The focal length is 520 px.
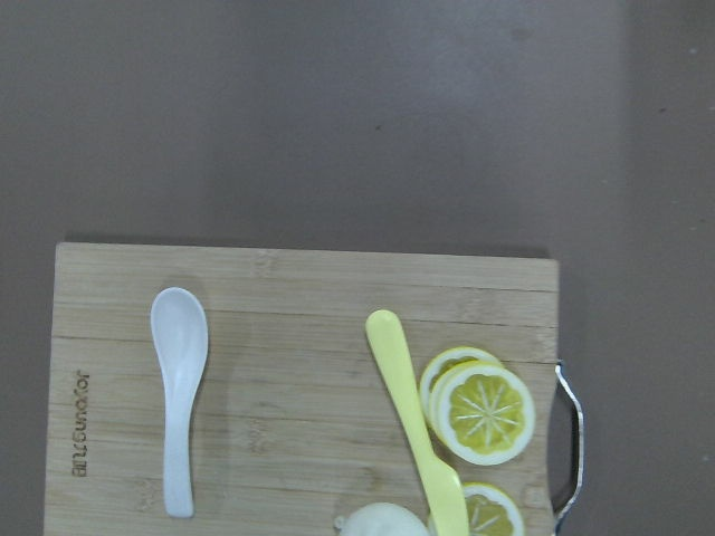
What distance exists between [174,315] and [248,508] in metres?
0.133

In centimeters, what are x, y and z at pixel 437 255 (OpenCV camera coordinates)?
(5.0, -0.7, 32.6)

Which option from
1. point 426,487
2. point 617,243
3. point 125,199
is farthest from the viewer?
point 125,199

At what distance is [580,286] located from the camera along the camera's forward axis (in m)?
0.335

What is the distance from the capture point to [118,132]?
1.179ft

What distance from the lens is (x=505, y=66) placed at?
34.1 cm

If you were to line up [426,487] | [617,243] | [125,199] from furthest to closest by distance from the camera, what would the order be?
[125,199] → [617,243] → [426,487]

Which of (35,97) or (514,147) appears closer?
(514,147)

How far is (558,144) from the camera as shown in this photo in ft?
1.108

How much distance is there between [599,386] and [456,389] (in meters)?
0.101

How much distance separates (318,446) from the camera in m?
0.329

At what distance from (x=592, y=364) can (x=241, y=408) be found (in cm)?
22.9

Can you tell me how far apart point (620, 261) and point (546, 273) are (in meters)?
0.054

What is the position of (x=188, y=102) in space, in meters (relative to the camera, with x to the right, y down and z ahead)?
(-0.118, -0.113, 0.357)

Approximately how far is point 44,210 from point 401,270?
25.4 cm

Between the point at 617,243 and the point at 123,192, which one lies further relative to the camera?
the point at 123,192

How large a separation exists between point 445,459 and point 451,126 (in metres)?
0.213

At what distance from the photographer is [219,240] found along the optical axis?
0.354 metres

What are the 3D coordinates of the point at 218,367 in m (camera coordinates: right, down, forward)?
(-0.093, 0.067, 0.342)

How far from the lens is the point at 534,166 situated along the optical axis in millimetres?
339

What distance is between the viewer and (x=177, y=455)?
0.330 m

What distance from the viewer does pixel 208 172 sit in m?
0.355

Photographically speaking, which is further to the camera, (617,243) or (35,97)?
(35,97)
